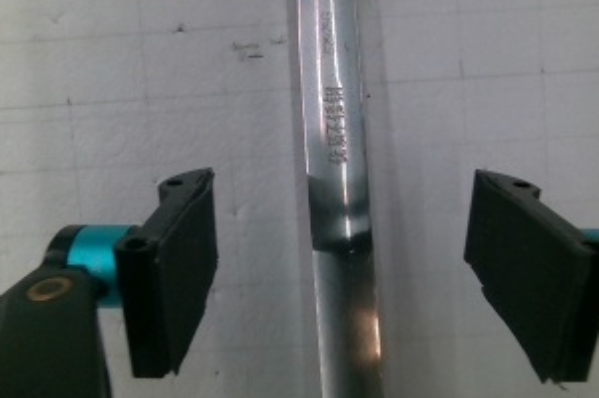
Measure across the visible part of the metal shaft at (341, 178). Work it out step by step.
Physical size ≈ 1.6 cm
Edges: (309, 180), (367, 177)
Apparent size = √((367 - 309)² + (180 - 177)²) = 58 px
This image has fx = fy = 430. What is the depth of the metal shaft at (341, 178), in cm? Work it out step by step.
Depth = focal length · physical size / apparent size = 430 · 1.6 / 58 = 11.9 cm
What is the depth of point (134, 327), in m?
0.070
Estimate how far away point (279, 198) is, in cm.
13.1
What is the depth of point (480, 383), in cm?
13.5
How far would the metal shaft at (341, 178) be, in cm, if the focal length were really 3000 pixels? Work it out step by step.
Depth = focal length · physical size / apparent size = 3000 · 1.6 / 58 = 82.8 cm
